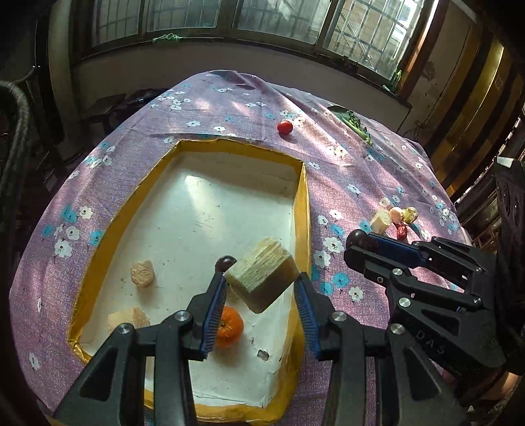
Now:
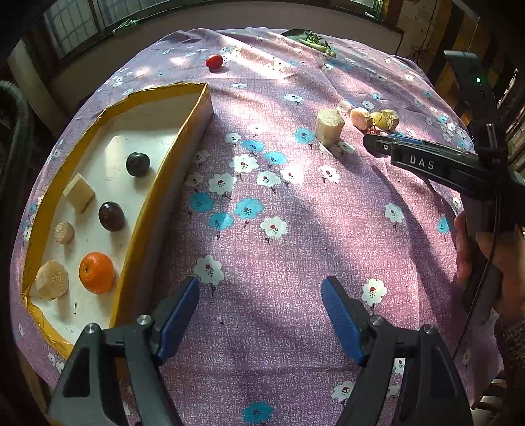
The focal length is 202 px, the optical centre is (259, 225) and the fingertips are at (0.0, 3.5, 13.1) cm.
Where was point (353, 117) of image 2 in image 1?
[392, 213]
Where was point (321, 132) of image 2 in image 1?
[377, 226]
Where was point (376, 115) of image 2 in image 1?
[405, 213]
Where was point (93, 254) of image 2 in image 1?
[230, 311]
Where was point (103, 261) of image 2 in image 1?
[238, 317]
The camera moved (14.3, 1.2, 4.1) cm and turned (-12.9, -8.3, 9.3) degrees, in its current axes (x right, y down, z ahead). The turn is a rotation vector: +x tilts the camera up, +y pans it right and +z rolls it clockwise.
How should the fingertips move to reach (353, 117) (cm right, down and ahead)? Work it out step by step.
Same point in image 1: (392, 213)
Lens distortion: too large to triangulate
Estimated depth ≈ 20.6 cm
Right of the camera ≈ 11.8 cm
Down from the camera ≈ -13.5 cm
From the fingertips = (right, down, depth) − fingertips = (11.8, -13.5, 20.6) − (0.0, 3.5, 13.1) = (11.8, -17.0, 7.5) cm
Between the fingers? no
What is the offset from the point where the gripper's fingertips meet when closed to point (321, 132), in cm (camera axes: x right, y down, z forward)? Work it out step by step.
Same point in image 1: (377, 226)
Lens distortion: too large to triangulate
Estimated depth ≈ 18.7 cm
Right of the camera ≈ 6.5 cm
Down from the camera ≈ -9.7 cm
From the fingertips = (right, down, depth) − fingertips = (6.5, -9.7, 18.7) − (0.0, 3.5, 13.1) = (6.5, -13.2, 5.6) cm
Between the fingers? no
